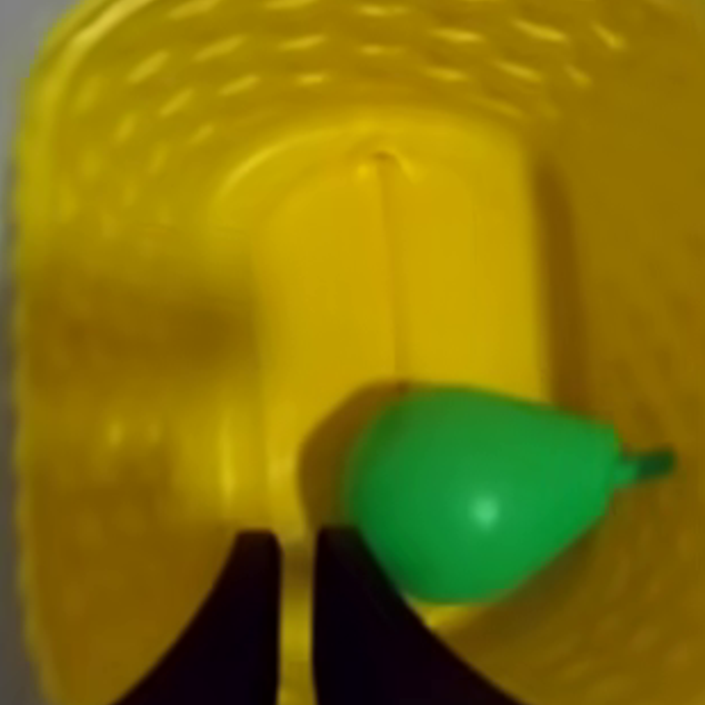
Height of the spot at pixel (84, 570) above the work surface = 0.10 m
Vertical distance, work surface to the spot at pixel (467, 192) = 0.00 m
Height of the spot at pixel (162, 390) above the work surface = 0.04 m
